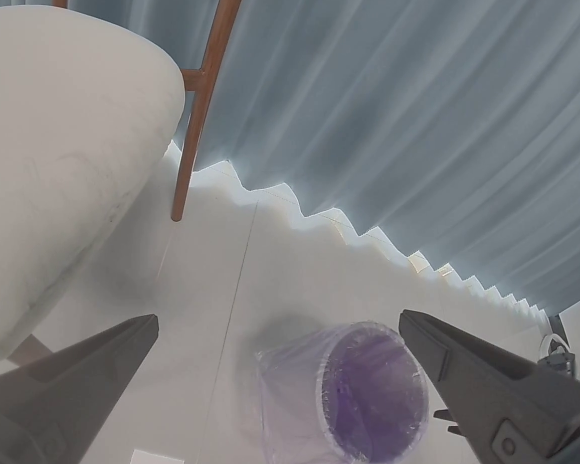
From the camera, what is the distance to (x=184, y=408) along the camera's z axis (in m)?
0.426

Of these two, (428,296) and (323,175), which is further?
(428,296)

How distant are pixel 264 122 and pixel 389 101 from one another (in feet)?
0.993

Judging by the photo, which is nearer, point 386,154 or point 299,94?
point 299,94

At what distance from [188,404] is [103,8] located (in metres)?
0.844

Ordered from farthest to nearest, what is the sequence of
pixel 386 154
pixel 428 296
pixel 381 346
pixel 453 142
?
pixel 428 296
pixel 386 154
pixel 453 142
pixel 381 346

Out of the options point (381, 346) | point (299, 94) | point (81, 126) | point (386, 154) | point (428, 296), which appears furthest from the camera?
point (428, 296)

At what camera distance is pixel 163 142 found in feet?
0.634

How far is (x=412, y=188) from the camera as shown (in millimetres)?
704

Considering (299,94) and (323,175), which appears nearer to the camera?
(299,94)

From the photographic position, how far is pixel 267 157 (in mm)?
645

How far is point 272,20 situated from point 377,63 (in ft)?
0.862

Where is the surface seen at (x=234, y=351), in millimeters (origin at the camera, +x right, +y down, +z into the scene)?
(-114, 258, 532)

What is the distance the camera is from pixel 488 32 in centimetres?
40.1

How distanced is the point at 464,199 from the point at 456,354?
2.761 feet

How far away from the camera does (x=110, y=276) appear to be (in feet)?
1.562

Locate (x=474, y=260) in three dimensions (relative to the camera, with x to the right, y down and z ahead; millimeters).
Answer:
(788, 145, 998)

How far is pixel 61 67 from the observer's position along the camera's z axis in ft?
0.466

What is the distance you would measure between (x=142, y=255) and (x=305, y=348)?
0.398 meters

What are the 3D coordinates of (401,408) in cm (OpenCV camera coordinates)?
(19.2, 30.9, 39.7)

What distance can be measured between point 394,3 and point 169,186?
0.702 metres

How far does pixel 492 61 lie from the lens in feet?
1.468

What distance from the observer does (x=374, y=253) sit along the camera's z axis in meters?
0.926
